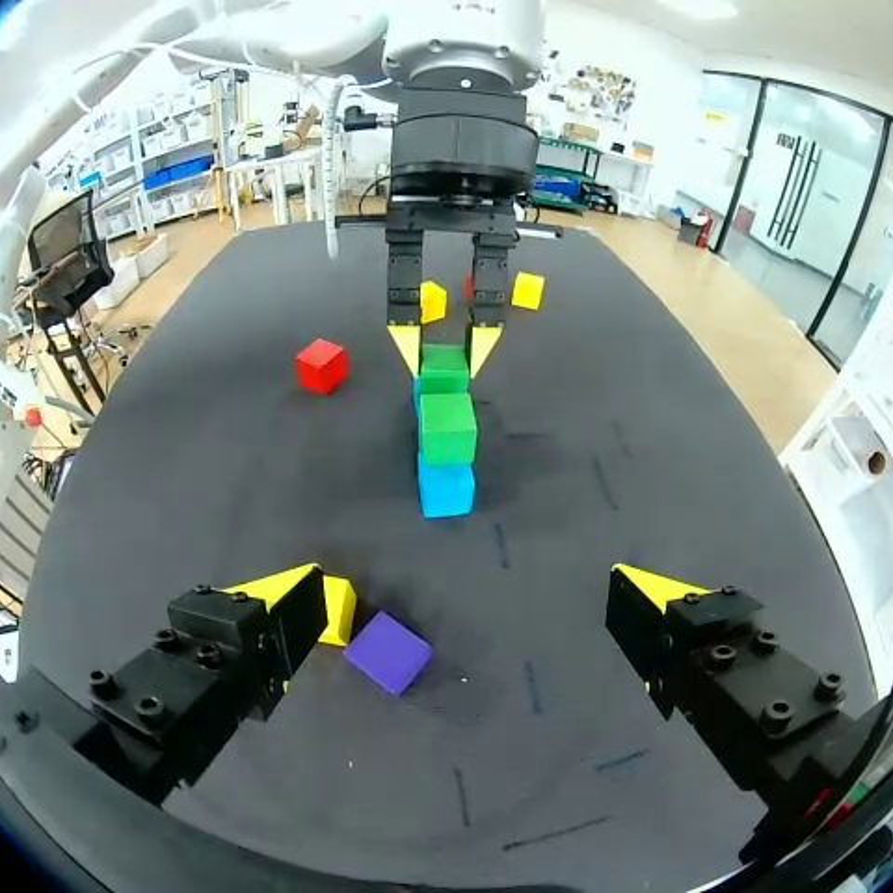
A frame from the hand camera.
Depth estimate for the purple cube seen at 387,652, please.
154 mm.
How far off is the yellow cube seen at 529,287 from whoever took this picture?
413 mm.
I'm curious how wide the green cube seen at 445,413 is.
29 mm.
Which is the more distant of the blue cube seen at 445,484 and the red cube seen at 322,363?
The red cube.
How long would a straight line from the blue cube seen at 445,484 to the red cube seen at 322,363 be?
144 mm.
